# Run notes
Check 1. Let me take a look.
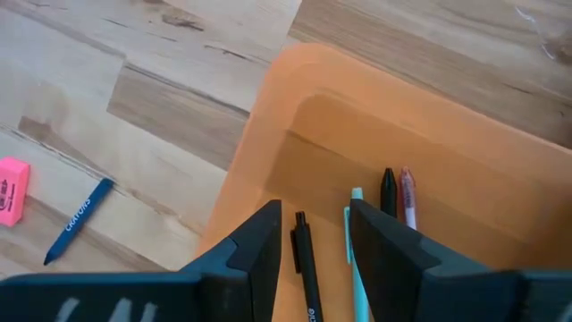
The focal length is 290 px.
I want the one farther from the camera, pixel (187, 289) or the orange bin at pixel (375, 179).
orange bin at pixel (375, 179)
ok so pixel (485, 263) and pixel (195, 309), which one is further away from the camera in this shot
pixel (485, 263)
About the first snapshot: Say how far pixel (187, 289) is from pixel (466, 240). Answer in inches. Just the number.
7.9
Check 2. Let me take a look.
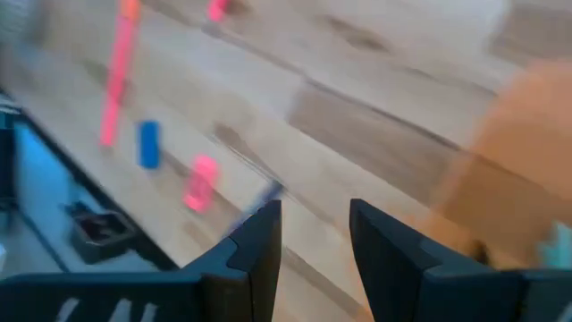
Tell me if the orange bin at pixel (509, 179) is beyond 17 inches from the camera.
no
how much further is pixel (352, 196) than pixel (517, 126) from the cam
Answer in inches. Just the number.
1.7
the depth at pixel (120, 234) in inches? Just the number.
11.7
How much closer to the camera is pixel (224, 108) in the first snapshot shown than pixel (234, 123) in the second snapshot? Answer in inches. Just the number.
2.4
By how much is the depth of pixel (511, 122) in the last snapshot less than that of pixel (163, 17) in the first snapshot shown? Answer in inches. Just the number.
1.1
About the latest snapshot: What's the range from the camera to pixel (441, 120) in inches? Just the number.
7.4
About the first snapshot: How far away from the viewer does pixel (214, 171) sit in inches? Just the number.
8.1
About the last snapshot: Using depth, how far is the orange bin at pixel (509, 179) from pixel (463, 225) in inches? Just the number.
1.5
